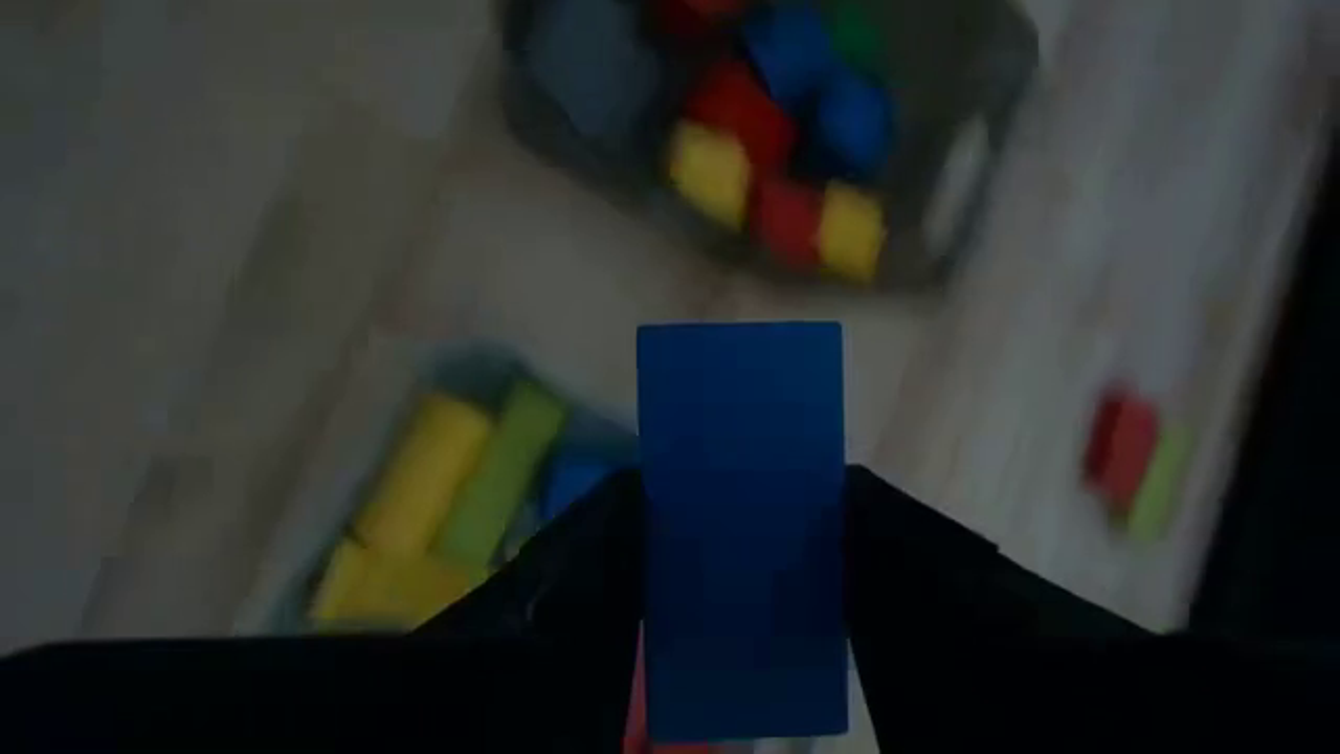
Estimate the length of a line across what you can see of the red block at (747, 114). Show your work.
Real size ≈ 4.9 cm
Opposite edges: (704, 79), (790, 149)
Size in the image = √((790 − 704)² + (149 − 79)²) = 111 px
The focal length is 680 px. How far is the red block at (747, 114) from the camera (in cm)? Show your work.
Depth = focal length × real size ÷ size in the image = 680 × 4.9 ÷ 111 = 30.0 cm
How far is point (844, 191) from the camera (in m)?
0.307
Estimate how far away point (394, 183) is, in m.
0.274
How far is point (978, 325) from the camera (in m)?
0.372
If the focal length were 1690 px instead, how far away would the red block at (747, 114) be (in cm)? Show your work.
Depth = focal length × real size ÷ size in the image = 1690 × 4.9 ÷ 111 = 74.6 cm
